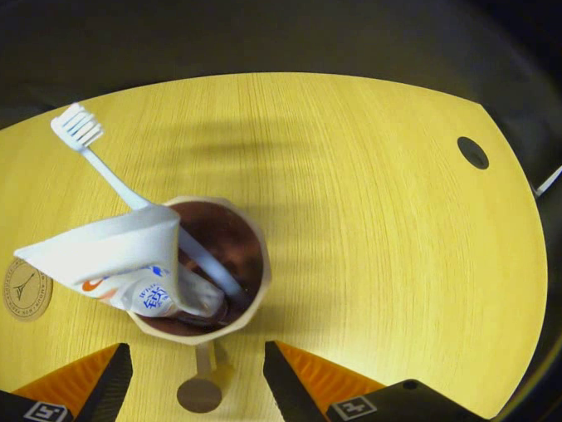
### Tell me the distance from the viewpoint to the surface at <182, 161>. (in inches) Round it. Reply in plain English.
The distance between the lens and the surface at <182, 161> is 10 inches.

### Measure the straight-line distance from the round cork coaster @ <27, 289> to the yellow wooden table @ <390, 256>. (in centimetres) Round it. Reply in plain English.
The 3D distance between the round cork coaster @ <27, 289> and the yellow wooden table @ <390, 256> comes to 38 centimetres.

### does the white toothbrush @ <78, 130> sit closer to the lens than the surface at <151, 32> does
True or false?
true

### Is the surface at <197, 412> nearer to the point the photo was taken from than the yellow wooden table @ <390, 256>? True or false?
true

